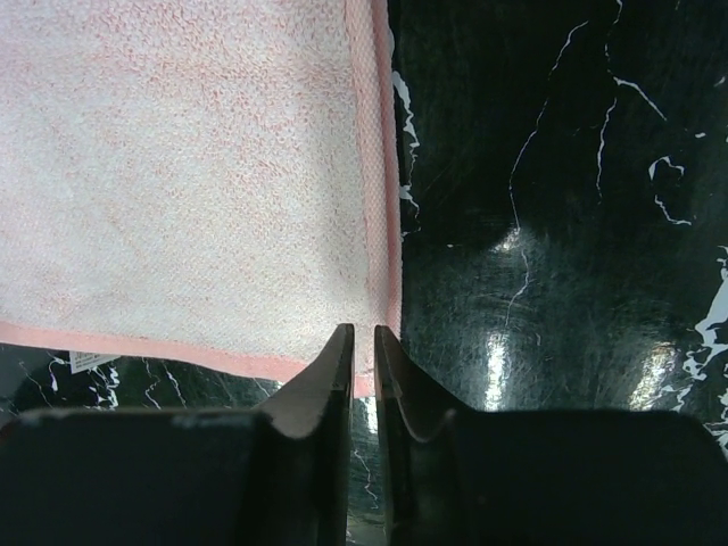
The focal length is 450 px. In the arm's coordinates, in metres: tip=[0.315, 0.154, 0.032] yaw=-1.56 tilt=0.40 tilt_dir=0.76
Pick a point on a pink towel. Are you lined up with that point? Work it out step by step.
Pink towel: pixel (200, 201)
Where the gripper would land: (377, 303)
Offset right in the image ≈ -0.065 m
Offset up in the image ≈ 0.034 m
Image right, in the arm's axes = (cos(yaw), sin(yaw)) = (cos(-1.56), sin(-1.56)) = (0.011, -1.000)
Image up, in the arm's axes = (-sin(yaw), cos(yaw)) = (1.000, 0.011)
Move = offset right × image right + offset up × image up = -0.065 × (0.011, -1.000) + 0.034 × (1.000, 0.011) = (0.033, 0.065) m
Goal = tip + move = (0.315, 0.154) + (0.033, 0.065) = (0.348, 0.219) m
Length of the move = √(0.033² + 0.065²) = 0.073 m
Lined up (within 0.02 m)? 0.073 ≥ 0.02, so no
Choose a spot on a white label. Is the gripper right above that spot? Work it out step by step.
White label: pixel (82, 361)
Where the gripper would land: (377, 303)
Offset right in the image ≈ -0.178 m
Offset up in the image ≈ -0.082 m
Image right, in the arm's axes = (cos(yaw), sin(yaw)) = (cos(-1.56), sin(-1.56)) = (0.011, -1.000)
Image up, in the arm's axes = (-sin(yaw), cos(yaw)) = (1.000, 0.011)
Move = offset right × image right + offset up × image up = -0.178 × (0.011, -1.000) + (-0.082) × (1.000, 0.011) = (-0.084, 0.177) m
Goal = tip + move = (0.315, 0.154) + (-0.084, 0.177) = (0.231, 0.331) m
Length of the move = √((-0.084)² + 0.177²) = 0.196 m
Lined up (within 0.02 m)? 0.196 ≥ 0.02, so no
